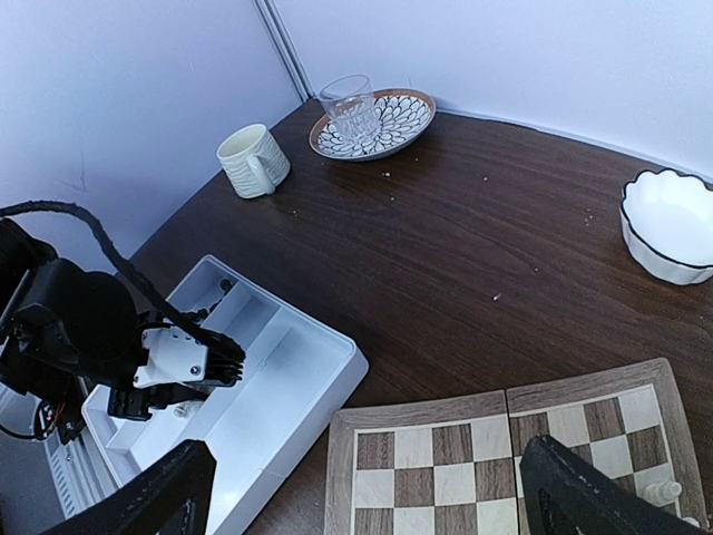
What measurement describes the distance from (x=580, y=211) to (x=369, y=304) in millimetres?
262

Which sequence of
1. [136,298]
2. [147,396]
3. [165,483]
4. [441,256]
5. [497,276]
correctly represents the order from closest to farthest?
1. [165,483]
2. [147,396]
3. [497,276]
4. [441,256]
5. [136,298]

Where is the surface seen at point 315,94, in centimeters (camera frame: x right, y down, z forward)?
(-10.8, -40.2, 82.8)

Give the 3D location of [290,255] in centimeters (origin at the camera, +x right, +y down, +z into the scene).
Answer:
(-9.1, -1.1, 47.5)

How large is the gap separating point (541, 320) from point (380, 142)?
371mm

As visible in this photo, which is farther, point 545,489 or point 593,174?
point 593,174

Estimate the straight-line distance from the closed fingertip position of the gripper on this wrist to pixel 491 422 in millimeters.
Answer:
197

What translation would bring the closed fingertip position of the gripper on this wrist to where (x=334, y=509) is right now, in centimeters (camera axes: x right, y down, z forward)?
(-2.2, 13.1, 15.3)

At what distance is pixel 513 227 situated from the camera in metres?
0.395

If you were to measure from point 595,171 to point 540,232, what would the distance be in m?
0.136

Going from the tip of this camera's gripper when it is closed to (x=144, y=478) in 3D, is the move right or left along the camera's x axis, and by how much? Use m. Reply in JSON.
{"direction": "left", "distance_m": 0.051}

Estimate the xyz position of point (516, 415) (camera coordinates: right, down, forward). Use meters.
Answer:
(0.115, 0.112, 0.251)

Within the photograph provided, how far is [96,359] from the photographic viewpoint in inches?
7.48

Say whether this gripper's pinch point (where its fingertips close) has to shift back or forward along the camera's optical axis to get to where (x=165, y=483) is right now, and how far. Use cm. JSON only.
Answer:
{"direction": "back", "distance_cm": 2.3}

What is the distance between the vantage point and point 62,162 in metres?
0.508

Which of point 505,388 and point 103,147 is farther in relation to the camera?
point 103,147

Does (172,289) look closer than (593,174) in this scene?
No

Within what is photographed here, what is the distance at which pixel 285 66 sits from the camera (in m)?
0.781

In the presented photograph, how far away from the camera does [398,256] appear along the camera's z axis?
41.9 cm

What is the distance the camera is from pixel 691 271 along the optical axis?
0.249 meters

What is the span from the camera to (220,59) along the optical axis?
66.3cm

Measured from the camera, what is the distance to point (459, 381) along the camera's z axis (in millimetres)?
308

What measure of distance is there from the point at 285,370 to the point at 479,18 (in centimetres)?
52.3

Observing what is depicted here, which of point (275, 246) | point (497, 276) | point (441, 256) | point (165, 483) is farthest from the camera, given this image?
point (275, 246)

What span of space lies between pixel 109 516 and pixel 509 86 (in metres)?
0.610

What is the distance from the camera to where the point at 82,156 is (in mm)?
534

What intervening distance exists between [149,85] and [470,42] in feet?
1.872
